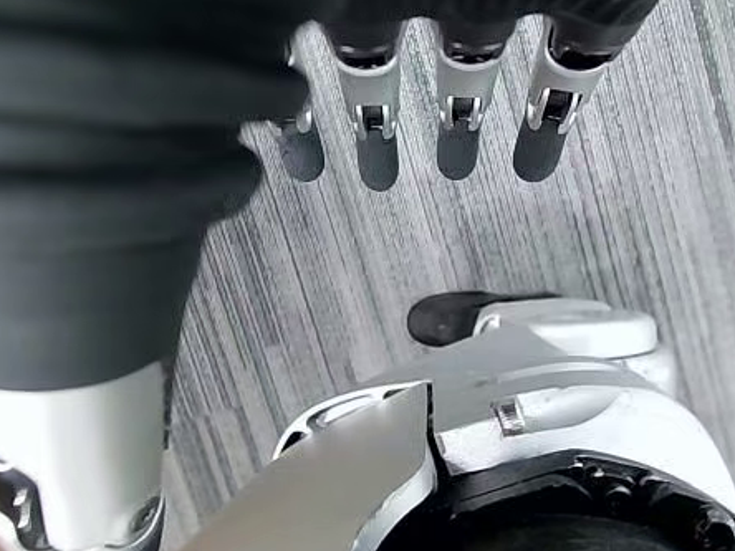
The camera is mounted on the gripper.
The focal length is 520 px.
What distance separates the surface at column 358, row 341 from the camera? It's 58.6 cm away.
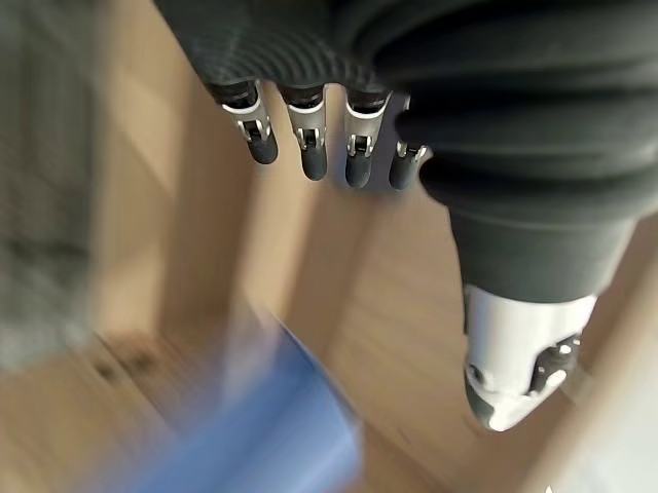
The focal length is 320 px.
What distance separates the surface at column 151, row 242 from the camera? It's 63.9 cm away.
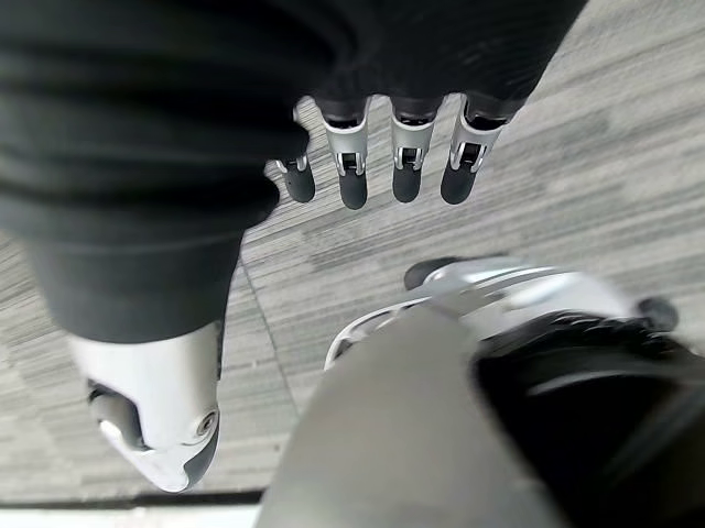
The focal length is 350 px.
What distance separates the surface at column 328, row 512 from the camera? It's 9.2 cm away.
